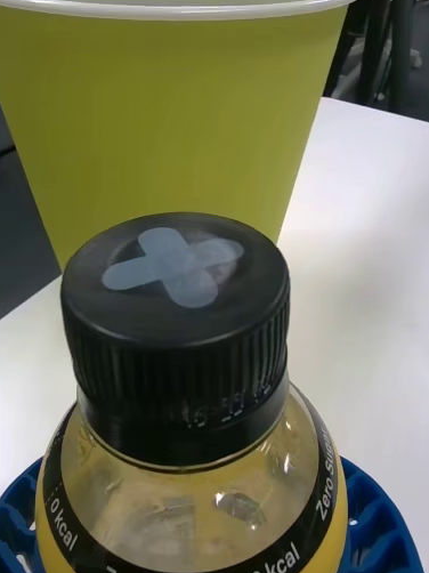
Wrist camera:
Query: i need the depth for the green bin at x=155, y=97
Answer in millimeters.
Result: 188
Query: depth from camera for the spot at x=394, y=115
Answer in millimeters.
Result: 732
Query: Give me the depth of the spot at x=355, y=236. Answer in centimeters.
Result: 46.9
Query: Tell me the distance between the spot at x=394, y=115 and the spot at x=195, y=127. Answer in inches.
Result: 25.1
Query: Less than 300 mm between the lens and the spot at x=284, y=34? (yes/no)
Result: yes
